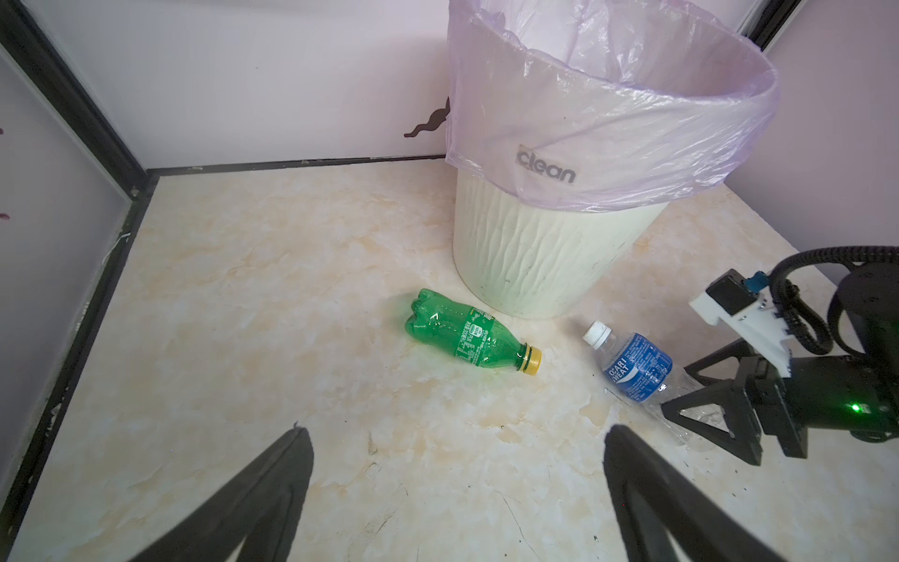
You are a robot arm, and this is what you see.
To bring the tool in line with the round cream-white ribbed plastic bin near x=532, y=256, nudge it right.
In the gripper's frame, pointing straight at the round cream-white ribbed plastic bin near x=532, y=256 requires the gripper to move down.
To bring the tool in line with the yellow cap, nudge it right.
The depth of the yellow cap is 14.2 inches.
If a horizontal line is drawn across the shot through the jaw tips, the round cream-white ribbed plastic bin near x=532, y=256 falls above it.
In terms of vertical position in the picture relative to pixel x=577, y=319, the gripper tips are further down.
